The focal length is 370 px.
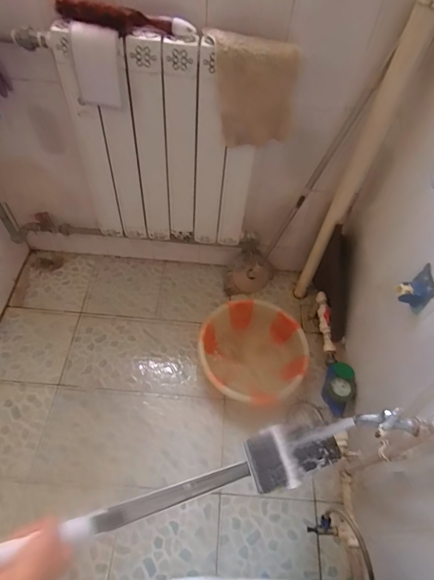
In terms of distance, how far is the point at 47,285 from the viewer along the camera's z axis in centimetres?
158.2

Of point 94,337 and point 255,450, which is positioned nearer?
point 255,450

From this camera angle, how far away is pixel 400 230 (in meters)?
1.019

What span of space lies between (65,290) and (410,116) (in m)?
1.373

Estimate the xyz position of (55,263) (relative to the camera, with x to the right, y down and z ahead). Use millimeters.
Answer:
(-708, -115, 1624)

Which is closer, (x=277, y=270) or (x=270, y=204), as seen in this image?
(x=270, y=204)

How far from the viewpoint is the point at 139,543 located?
3.581ft

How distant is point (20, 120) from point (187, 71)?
59.5 cm

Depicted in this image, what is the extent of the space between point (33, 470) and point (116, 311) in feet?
2.023

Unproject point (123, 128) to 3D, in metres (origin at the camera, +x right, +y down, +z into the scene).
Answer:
(-0.264, -0.456, 1.052)

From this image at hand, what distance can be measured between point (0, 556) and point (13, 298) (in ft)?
4.508

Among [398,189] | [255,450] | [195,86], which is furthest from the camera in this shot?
[398,189]

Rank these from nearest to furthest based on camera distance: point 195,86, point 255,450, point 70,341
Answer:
point 255,450
point 195,86
point 70,341

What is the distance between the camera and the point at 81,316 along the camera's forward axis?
1.494 m

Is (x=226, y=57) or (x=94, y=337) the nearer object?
(x=226, y=57)

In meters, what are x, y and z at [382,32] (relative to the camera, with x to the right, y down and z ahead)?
(0.398, -0.621, 0.896)

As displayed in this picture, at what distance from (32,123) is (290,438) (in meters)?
1.188

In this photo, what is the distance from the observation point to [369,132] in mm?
1074

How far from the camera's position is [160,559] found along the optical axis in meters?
1.068

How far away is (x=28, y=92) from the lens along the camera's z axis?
3.505ft

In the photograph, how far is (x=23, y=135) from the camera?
1195mm

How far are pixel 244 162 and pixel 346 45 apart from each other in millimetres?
377

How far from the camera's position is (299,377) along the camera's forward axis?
131.5cm
